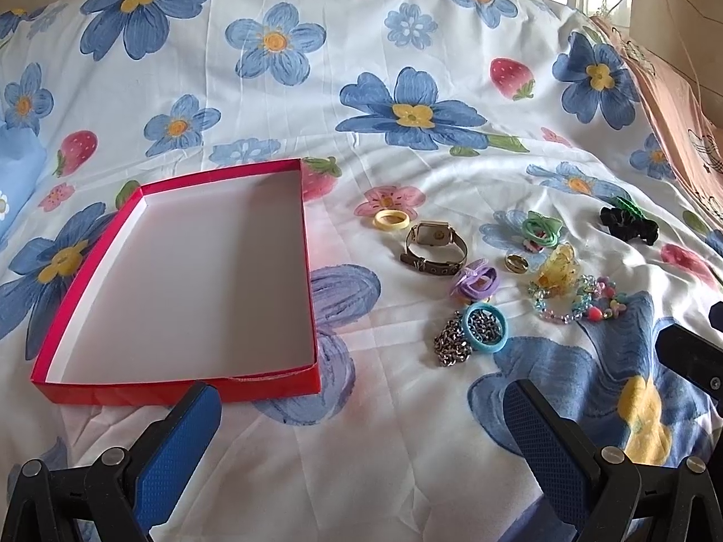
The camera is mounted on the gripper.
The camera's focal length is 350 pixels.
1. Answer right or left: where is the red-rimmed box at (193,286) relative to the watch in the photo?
left
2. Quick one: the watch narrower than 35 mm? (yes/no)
no
